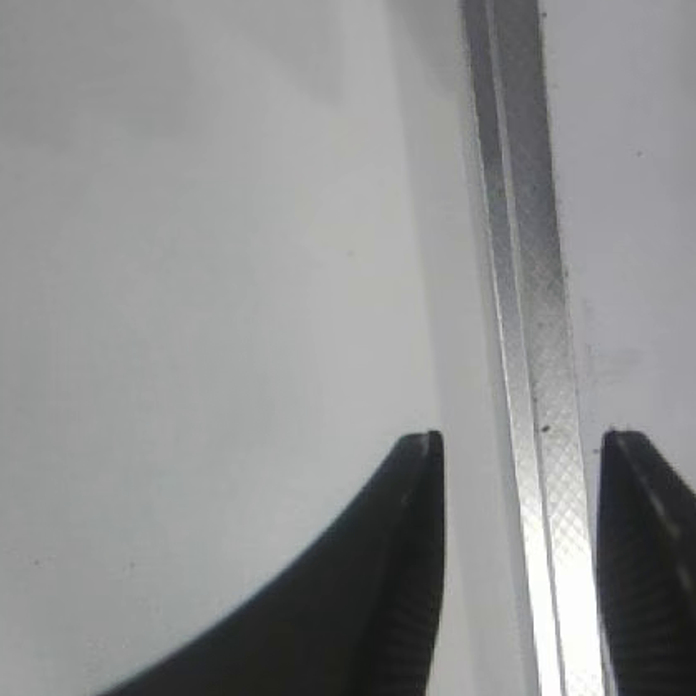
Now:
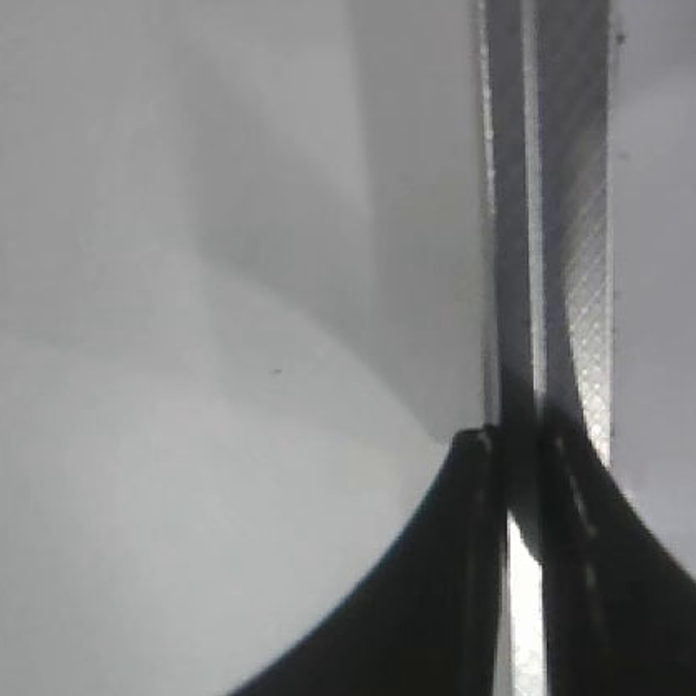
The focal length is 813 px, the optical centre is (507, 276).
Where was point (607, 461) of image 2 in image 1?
[568, 311]
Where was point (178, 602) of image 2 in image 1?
[280, 431]
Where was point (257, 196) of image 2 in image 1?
[335, 135]
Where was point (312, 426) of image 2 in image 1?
[370, 295]
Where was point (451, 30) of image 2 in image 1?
[451, 25]
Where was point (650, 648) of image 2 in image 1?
on the gripper
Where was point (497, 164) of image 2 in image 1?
[484, 107]
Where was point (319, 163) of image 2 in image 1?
[373, 112]
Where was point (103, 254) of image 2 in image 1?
[240, 177]
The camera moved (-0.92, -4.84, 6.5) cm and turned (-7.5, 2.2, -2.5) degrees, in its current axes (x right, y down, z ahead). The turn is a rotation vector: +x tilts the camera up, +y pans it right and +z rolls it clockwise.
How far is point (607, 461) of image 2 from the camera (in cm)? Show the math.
In image 1: (568, 311)
Lens distortion: small
Without the rotation = (568, 311) rotated by (7.5, -2.2, 2.5) degrees = (538, 206)
Shift in y = 206 - 461 = -255 px
Pixels from centre = 206 - 276 = -70 px
Depth = (focal length · move down - pixels from centre · move ahead) / shift = (813 · (-4.84) - (-70) · 6.5) / (-255) = (-3934.92 - (-455)) / (-255) = -3479.92 / (-255) = 13.6 cm
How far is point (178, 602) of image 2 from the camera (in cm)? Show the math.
In image 1: (280, 431)
Lens distortion: small
Without the rotation = (280, 431) rotated by (7.5, -2.2, 2.5) degrees = (245, 313)
Shift in y = 313 - 602 = -289 px
Pixels from centre = 313 - 276 = 37 px
Depth = (focal length · move down - pixels from centre · move ahead) / shift = (813 · (-4.84) - 37 · 6.5) / (-289) = (-3934.92 - 240.5) / (-289) = -4175.42 / (-289) = 14.4 cm
